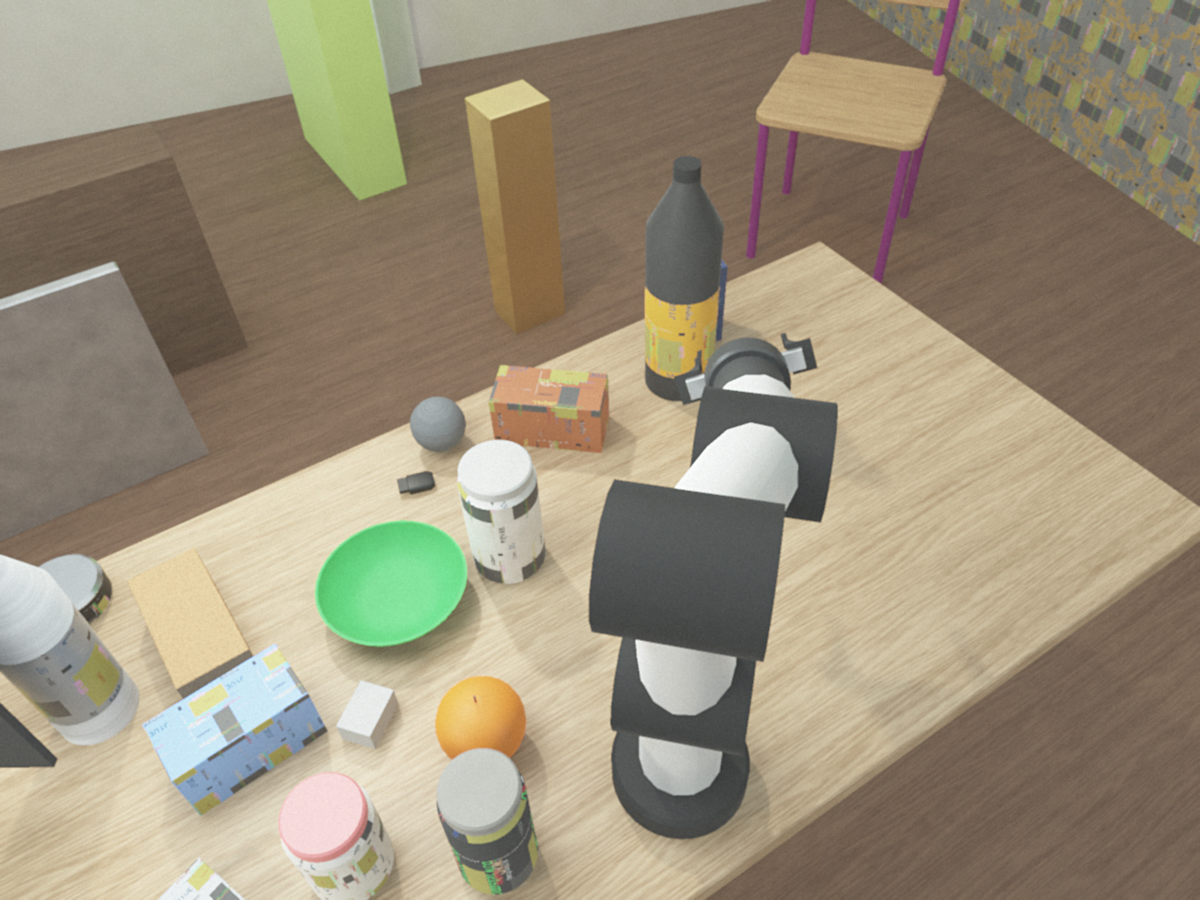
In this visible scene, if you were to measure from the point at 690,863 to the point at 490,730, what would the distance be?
207 millimetres

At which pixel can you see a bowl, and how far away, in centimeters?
[390,583], 101.5 centimeters

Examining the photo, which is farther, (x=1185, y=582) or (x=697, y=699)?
(x=1185, y=582)

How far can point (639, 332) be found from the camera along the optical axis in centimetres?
129.4

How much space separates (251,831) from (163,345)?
1939 millimetres

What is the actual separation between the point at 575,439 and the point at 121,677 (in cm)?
53.8

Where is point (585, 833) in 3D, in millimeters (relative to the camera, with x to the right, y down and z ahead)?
(-13, 339, 830)

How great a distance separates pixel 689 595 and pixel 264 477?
1.967 meters

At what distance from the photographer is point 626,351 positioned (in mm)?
1268

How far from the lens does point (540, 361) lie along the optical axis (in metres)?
2.546

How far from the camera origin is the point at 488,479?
3.007ft

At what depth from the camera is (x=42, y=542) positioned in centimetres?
216.9

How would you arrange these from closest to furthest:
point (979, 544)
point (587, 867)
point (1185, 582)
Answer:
1. point (587, 867)
2. point (979, 544)
3. point (1185, 582)

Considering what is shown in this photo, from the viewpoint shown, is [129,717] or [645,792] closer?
[645,792]

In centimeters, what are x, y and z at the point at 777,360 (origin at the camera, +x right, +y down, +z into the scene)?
(15.7, -7.9, 82.9)

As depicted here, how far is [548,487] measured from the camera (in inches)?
43.58

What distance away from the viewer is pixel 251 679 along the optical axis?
861 millimetres

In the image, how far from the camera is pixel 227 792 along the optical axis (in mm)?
856
